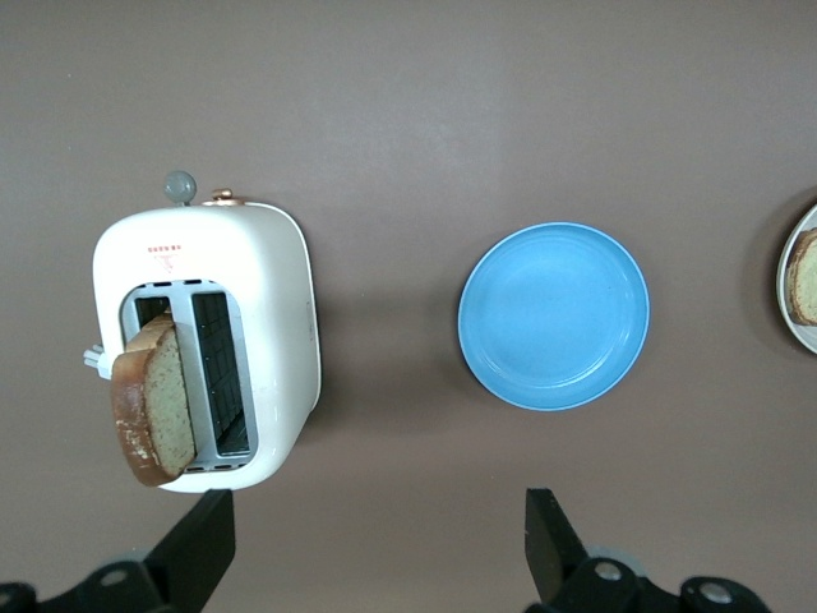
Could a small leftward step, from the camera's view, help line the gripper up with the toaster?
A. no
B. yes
B. yes
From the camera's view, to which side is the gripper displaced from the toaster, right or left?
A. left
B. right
B. right
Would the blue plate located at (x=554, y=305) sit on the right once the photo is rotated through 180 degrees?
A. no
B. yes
A. no
